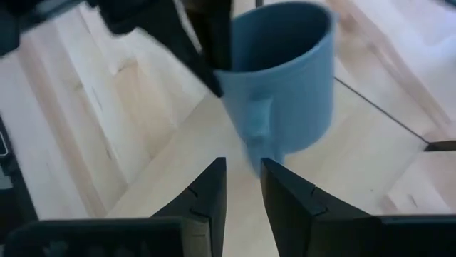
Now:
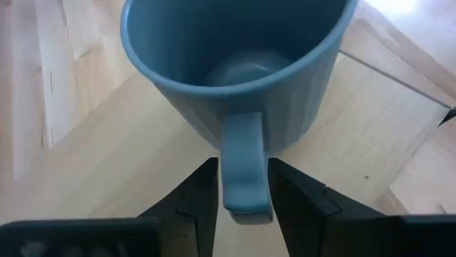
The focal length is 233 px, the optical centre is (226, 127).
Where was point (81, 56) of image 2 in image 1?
[118, 71]
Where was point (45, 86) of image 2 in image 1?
[92, 102]
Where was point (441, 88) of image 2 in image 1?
[424, 109]
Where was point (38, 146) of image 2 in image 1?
[105, 158]
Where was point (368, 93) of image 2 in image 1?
[375, 131]
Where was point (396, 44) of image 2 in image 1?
[396, 69]
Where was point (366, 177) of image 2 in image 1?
[371, 190]
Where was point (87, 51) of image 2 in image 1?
[122, 65]
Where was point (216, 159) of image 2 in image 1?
on the gripper
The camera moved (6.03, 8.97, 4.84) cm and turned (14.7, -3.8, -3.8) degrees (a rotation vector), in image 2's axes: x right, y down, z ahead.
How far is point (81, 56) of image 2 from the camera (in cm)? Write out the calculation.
Same point in image 1: (118, 71)
Lens distortion: small
Without the rotation = (118, 71) rotated by (-14.7, 3.8, 3.8) degrees = (141, 126)
Parallax in y = 126 - 56 = 70 px
Pixels from centre = 126 - 127 = -1 px
Depth = (focal length · move down - pixels from centre · move ahead) / parallax = (233 · 8.97 - (-1) · 4.84) / 70 = (2090.01 - (-4.84)) / 70 = 2094.85 / 70 = 29.9 cm
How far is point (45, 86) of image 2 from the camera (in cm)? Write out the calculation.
Same point in image 1: (92, 102)
Lens distortion: small
Without the rotation = (92, 102) rotated by (-14.7, 3.8, 3.8) degrees = (112, 154)
Parallax in y = 154 - 86 = 68 px
Pixels from centre = 154 - 127 = 27 px
Depth = (focal length · move down - pixels from centre · move ahead) / parallax = (233 · 8.97 - 27 · 4.84) / 68 = (2090.01 - 130.68) / 68 = 1959.33 / 68 = 28.8 cm
